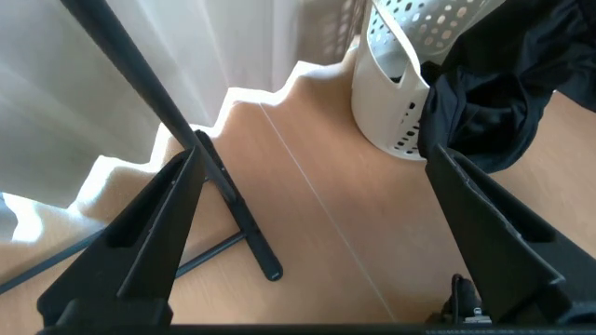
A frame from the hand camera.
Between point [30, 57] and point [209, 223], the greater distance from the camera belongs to point [209, 223].
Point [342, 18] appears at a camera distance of 708 mm.
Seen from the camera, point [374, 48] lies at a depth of 805 mm.
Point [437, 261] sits 708 mm from the camera.
